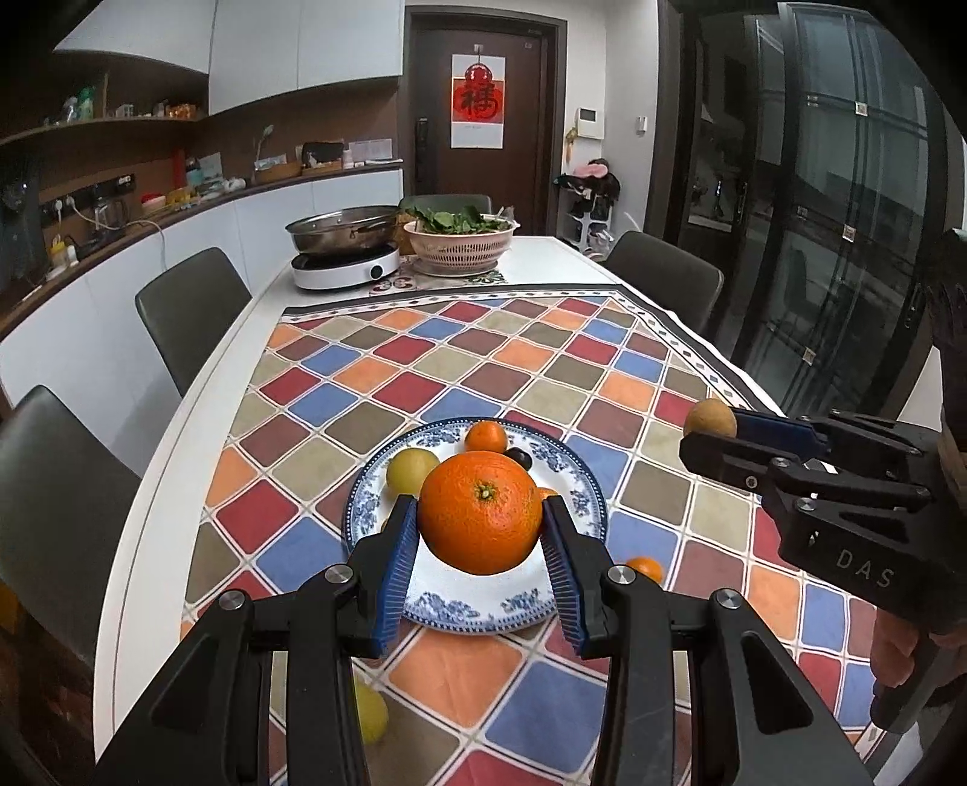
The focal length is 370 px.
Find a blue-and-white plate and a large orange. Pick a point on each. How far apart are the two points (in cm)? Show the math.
Blue-and-white plate: pixel (445, 598), depth: about 23.6 cm
Large orange: pixel (478, 511), depth: about 9.7 cm
Offset in the image plane: about 10.7 cm
Depth offset = 23.6 - 9.7 = 13.9 cm
Straight-line distance = sqrt(offset in the image plane^2 + depth offset^2) = sqrt(10.7^2 + 13.9^2) = 17.5 cm
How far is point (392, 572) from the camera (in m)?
0.08
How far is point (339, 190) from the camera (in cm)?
149.7
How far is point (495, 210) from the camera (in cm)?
215.5
